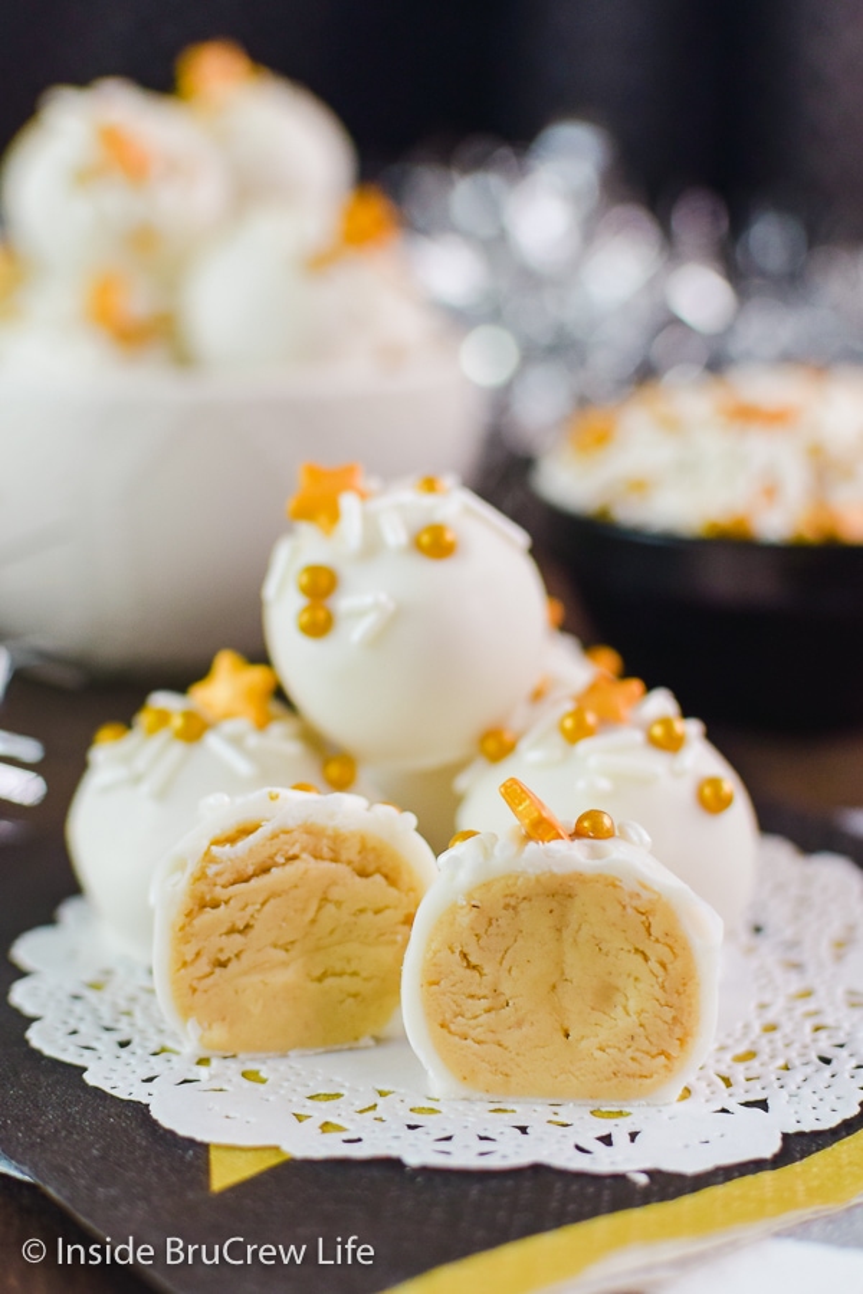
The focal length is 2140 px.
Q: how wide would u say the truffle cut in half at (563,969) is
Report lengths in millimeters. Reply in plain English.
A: From the image, the width of the truffle cut in half at (563,969) is estimated at 31 mm.
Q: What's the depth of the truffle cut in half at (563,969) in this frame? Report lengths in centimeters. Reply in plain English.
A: The distance between the lens and the truffle cut in half at (563,969) is 21.5 cm.
